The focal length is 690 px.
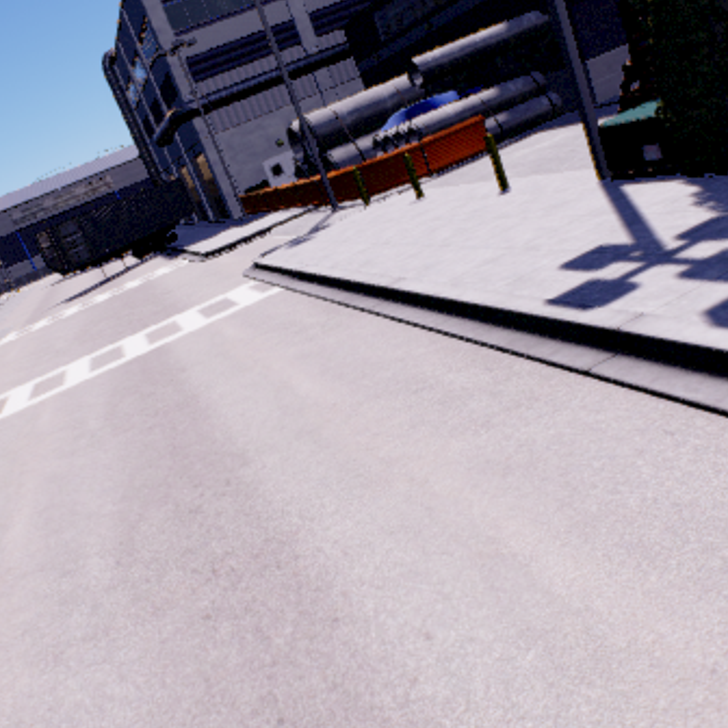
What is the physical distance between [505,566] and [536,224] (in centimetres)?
776

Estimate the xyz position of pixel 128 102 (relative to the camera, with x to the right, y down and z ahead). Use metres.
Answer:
(-21.22, -23.52, 59.49)

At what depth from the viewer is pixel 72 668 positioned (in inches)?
193

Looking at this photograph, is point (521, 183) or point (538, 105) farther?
point (538, 105)

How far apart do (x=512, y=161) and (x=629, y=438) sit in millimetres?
16086

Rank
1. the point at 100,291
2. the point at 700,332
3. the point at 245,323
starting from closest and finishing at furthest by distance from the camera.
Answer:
the point at 700,332 → the point at 245,323 → the point at 100,291

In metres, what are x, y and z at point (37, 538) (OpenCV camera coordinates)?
(-3.53, 1.87, 7.28)

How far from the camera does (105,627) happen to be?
17.2 feet

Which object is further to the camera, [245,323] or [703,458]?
[245,323]

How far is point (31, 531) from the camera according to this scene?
7.51 metres

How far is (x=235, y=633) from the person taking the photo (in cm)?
464

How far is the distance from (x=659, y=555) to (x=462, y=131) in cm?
2152

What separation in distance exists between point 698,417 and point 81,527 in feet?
19.2

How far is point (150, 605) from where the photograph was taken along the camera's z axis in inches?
209

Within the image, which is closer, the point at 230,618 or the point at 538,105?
the point at 230,618

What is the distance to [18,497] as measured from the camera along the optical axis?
875 cm

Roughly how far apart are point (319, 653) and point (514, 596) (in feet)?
3.90

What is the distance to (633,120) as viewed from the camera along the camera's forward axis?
1096 cm

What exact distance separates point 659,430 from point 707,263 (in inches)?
104

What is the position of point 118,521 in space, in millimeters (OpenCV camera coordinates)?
(-2527, 1590, 6962)

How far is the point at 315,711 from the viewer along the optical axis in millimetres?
3803

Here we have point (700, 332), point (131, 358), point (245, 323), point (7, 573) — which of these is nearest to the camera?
point (700, 332)

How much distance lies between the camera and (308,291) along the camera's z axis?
45.1 feet
